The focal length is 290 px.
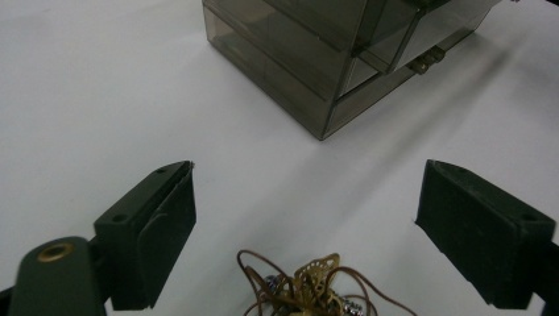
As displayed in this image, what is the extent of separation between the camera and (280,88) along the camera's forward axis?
0.193 metres

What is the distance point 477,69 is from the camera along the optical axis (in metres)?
0.255

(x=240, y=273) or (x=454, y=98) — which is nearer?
(x=240, y=273)

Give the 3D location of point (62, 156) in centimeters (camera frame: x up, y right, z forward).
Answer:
(0.1, -13.1, 17.1)

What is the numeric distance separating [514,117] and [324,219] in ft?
0.606

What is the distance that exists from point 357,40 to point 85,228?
0.166 m

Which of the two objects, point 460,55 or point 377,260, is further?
point 460,55

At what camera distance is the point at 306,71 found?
163 mm

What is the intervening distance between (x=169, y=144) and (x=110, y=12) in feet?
0.521

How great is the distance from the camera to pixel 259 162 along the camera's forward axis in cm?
18.1

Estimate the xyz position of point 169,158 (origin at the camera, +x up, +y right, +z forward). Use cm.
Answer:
(0.0, -6.8, 17.7)

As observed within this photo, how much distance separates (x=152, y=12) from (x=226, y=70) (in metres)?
0.101

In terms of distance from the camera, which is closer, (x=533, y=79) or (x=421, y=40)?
(x=421, y=40)

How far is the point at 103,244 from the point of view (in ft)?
0.201

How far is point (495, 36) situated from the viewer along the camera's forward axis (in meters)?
0.288

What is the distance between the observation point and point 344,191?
17.5 cm

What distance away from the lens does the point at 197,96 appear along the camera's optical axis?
20.7 cm

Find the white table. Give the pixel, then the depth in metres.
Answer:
(99,84), 0.204 metres
